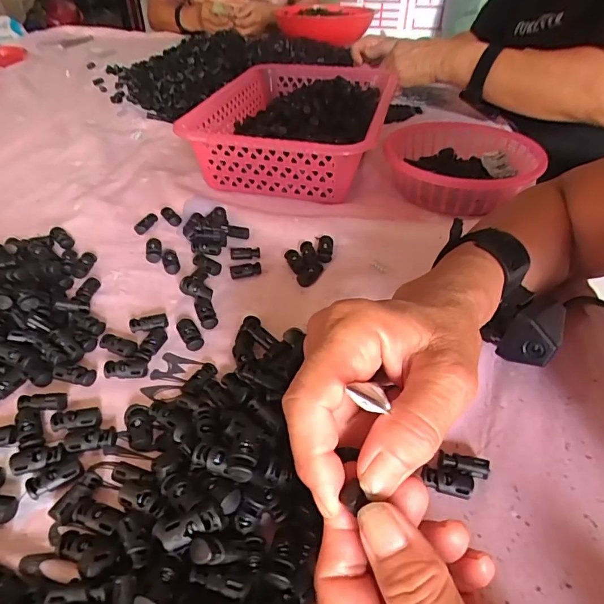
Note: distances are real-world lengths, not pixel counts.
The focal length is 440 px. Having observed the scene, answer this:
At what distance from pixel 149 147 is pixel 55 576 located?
51.2 cm

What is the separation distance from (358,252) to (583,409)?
0.706 ft

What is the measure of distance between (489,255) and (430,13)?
198.1cm

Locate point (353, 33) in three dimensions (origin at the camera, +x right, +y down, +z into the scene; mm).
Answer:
(109, -574, 939)

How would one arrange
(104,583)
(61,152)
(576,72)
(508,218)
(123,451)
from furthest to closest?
(61,152) > (576,72) > (508,218) > (123,451) > (104,583)

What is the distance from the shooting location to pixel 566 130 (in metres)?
0.66

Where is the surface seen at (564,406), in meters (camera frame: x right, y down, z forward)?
(0.172, 0.069, 0.289)

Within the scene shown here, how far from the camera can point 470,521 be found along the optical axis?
0.773 feet

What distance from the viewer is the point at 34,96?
30.11 inches

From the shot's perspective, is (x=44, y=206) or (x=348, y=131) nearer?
(x=44, y=206)

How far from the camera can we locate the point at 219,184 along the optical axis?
19.69 inches

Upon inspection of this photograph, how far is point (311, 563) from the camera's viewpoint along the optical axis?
215mm

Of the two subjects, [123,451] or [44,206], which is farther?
[44,206]

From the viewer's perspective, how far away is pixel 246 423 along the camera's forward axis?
245mm

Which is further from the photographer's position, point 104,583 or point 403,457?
point 104,583

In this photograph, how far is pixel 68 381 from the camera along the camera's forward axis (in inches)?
11.68

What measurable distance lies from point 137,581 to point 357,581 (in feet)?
0.32

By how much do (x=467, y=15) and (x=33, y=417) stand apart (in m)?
2.06

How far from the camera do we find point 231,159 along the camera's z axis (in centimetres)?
46.7

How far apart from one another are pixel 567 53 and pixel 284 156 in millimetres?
397

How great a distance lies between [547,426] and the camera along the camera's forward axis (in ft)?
0.91

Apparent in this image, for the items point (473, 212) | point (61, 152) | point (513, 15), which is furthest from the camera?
point (513, 15)

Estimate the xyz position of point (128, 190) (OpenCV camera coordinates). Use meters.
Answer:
(-0.197, -0.127, 0.500)
